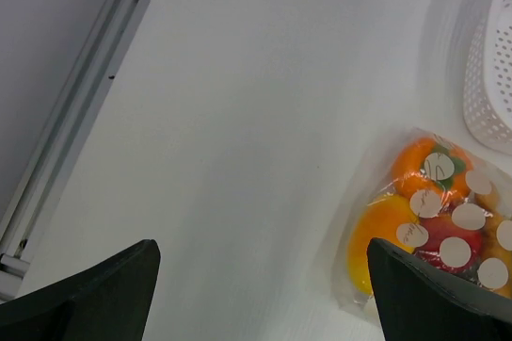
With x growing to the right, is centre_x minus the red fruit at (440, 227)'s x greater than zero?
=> no
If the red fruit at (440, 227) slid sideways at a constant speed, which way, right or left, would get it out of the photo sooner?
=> right
